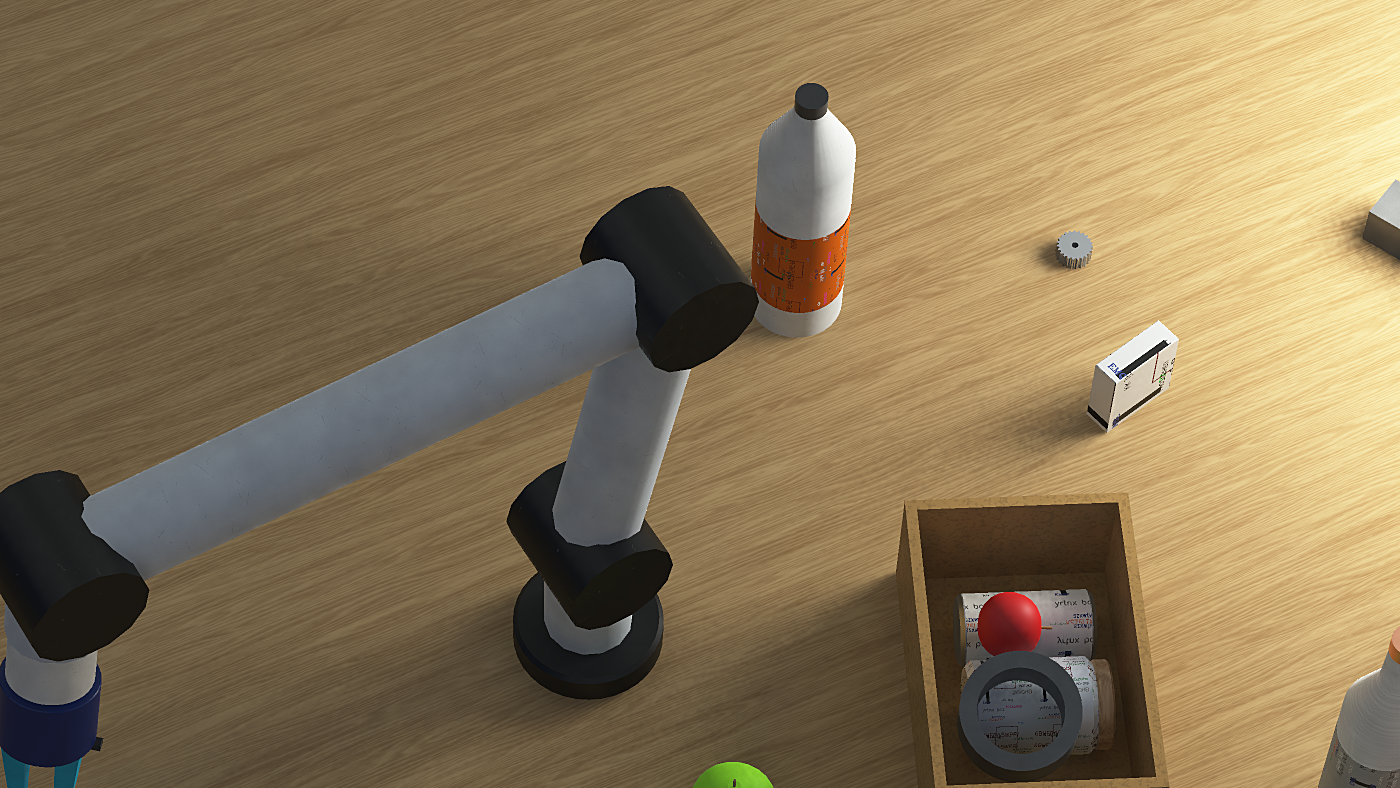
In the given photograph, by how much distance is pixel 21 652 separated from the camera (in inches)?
136.33

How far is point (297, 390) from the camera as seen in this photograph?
4.06 m

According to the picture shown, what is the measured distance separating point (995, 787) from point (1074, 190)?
74.9 centimetres

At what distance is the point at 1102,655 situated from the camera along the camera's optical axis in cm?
392.1

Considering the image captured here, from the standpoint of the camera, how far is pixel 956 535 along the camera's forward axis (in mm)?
3903

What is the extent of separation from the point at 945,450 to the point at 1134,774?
15.12 inches

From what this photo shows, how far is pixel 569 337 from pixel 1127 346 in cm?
73.5

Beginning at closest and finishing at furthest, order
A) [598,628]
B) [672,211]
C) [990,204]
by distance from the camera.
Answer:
[672,211] < [598,628] < [990,204]

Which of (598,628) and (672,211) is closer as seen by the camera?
(672,211)

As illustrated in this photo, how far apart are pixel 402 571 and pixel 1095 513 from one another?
629mm

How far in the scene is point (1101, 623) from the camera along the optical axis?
3.94m

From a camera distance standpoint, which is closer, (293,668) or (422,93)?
(293,668)

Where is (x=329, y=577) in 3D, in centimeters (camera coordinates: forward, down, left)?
(394.7, 16.6, 33.6)

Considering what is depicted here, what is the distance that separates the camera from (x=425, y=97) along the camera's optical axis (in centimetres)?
426.3

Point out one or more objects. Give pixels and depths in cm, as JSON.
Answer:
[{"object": "bottle", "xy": [802, 217], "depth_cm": 395.7}]

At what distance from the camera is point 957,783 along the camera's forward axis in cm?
384.2

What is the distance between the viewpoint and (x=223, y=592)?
393.5 centimetres

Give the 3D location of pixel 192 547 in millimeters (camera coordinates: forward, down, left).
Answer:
(3441, 121, 401)
